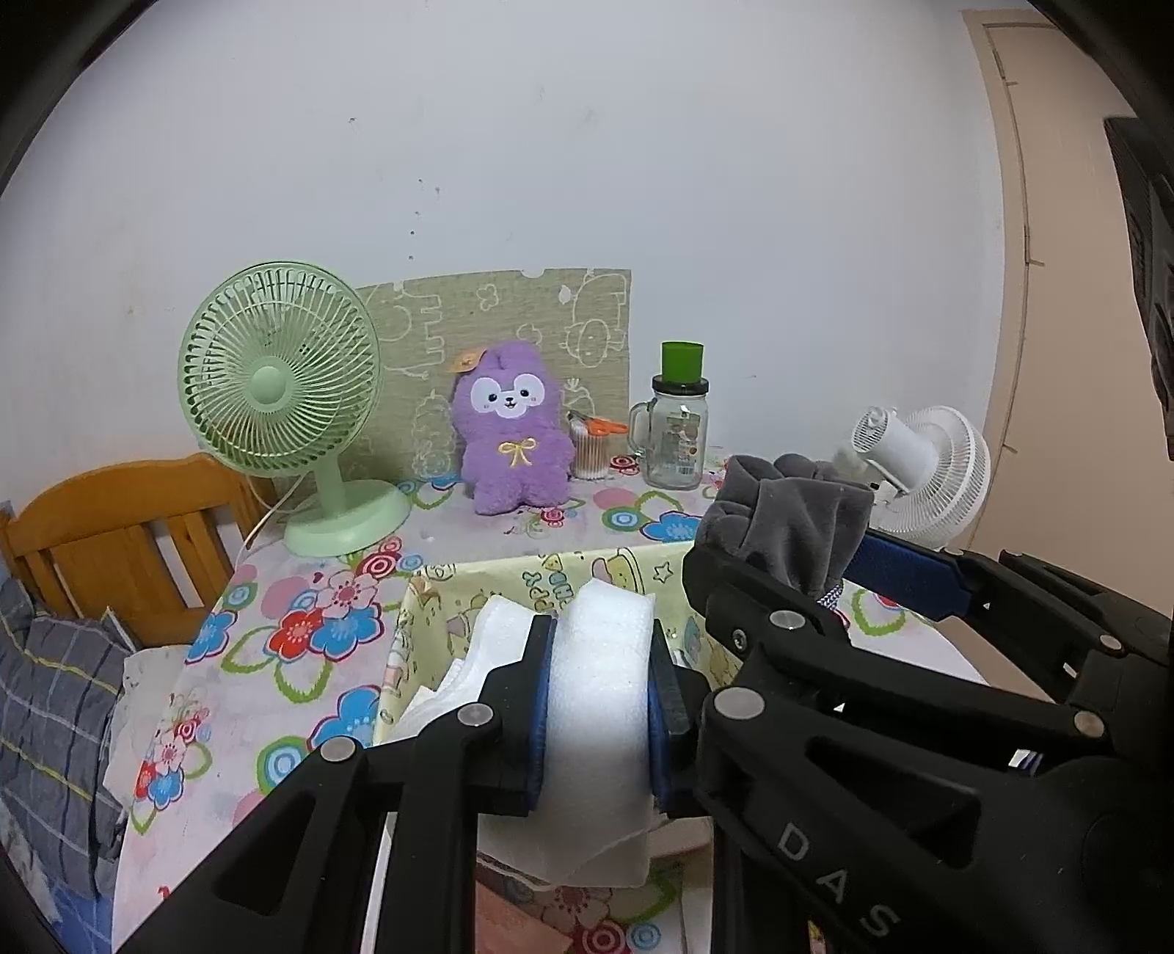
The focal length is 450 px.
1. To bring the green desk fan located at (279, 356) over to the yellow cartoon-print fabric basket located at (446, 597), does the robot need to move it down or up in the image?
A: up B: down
B
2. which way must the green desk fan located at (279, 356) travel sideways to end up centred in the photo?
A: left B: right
B
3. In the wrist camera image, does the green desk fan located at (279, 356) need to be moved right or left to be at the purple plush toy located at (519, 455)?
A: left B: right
B
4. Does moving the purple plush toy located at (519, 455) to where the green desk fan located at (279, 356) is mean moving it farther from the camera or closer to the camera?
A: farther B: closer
B
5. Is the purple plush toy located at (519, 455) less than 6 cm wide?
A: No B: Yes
A
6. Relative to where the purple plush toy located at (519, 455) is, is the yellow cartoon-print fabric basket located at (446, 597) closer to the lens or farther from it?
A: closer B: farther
A
